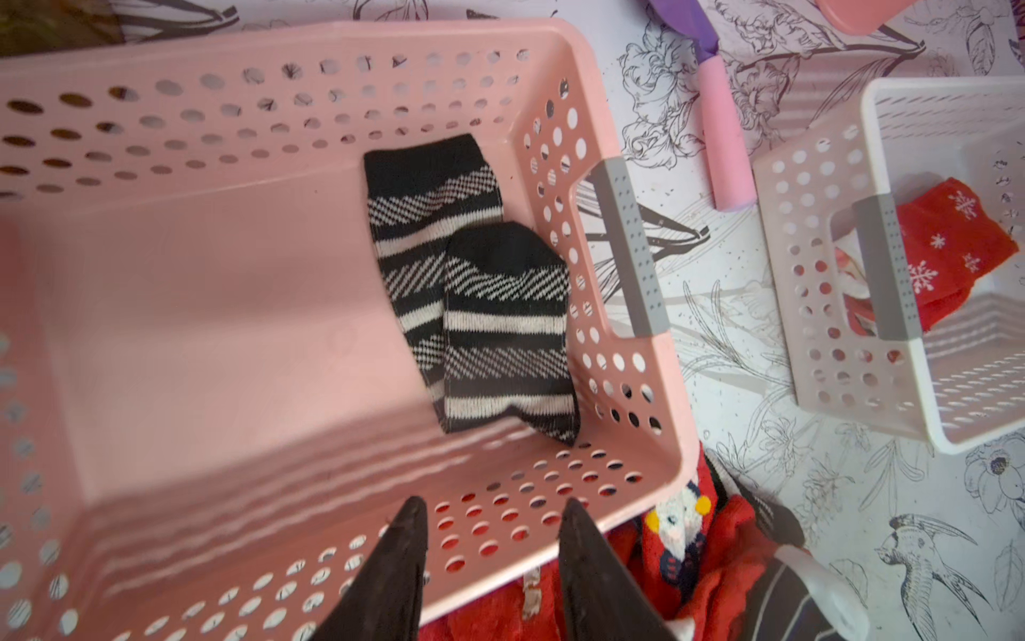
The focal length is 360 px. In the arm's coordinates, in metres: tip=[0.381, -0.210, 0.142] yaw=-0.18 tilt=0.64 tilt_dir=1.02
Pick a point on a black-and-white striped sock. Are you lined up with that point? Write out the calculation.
Black-and-white striped sock: at (476, 289)
Where the gripper would land if lowered straight down: (442, 430)
Error right in the picture ≈ 0.017 m
Error up in the picture ≈ 0.078 m
Picture right, in the arm's axes = (cos(yaw), sin(yaw)) = (cos(-0.18), sin(-0.18)) = (0.984, -0.179)
Picture up, in the arm's axes = (-sin(yaw), cos(yaw)) = (0.179, 0.984)
Move = error right × picture right + error up × picture up = 0.017 × (0.984, -0.179) + 0.078 × (0.179, 0.984) = (0.031, 0.074) m
New position = tip + move = (0.381, -0.210) + (0.031, 0.074) = (0.412, -0.136) m
Distance to move = √(0.031² + 0.074²) = 0.080 m
Lined up (within 0.02 m)? 0.080 ≥ 0.02, so no
